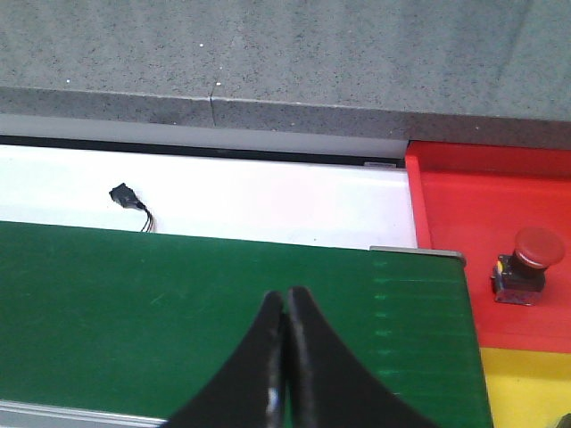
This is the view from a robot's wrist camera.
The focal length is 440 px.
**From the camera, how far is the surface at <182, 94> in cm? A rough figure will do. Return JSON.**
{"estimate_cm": 47}

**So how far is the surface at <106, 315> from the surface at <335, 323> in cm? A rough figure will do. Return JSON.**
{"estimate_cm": 17}

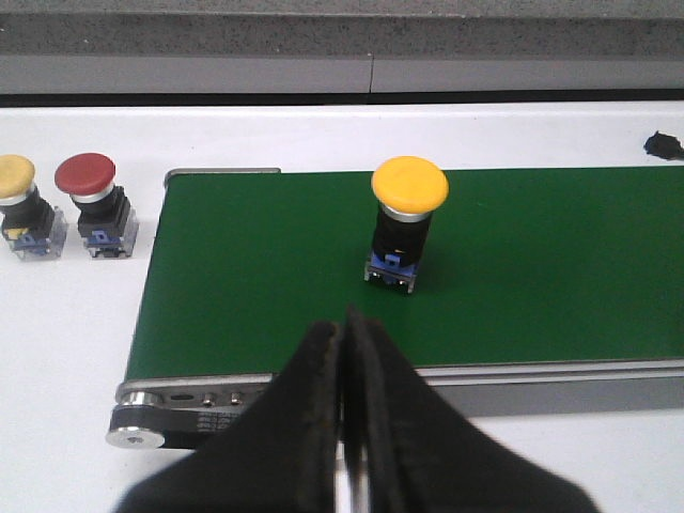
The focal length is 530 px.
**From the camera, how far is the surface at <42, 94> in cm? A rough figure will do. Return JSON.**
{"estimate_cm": 51}

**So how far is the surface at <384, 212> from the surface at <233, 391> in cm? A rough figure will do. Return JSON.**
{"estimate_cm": 12}

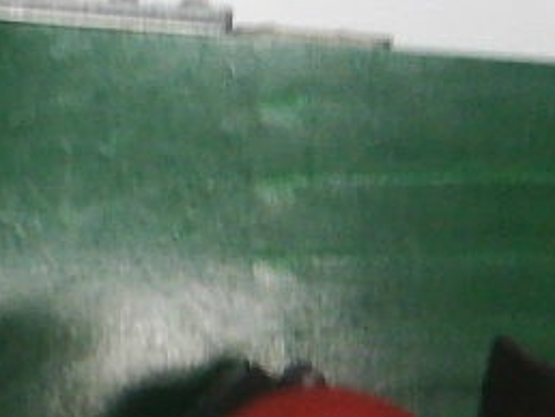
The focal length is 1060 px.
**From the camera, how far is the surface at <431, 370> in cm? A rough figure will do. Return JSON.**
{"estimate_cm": 21}

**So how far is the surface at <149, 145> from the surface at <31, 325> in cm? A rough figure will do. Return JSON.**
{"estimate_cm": 4}

